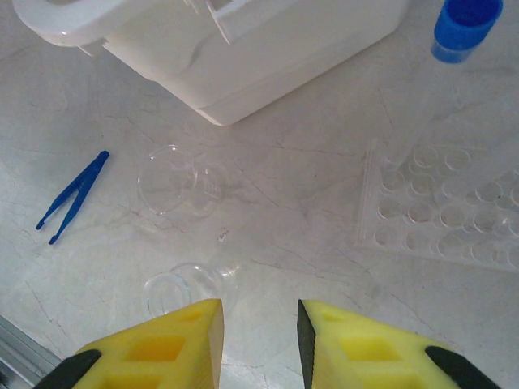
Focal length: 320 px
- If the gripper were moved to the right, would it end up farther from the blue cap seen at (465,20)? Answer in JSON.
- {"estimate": false}
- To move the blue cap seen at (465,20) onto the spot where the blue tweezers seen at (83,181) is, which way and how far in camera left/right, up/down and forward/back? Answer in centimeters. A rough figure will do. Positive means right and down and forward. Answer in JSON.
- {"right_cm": -23, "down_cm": 4, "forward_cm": 23}
